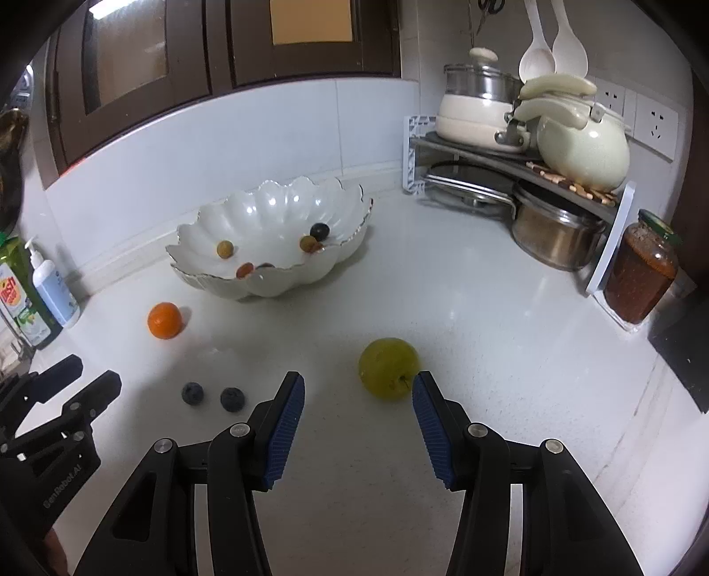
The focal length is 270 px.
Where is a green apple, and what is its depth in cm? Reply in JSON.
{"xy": [388, 369], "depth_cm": 19.0}
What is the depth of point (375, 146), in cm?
48.3
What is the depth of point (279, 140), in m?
0.400
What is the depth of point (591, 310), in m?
0.268
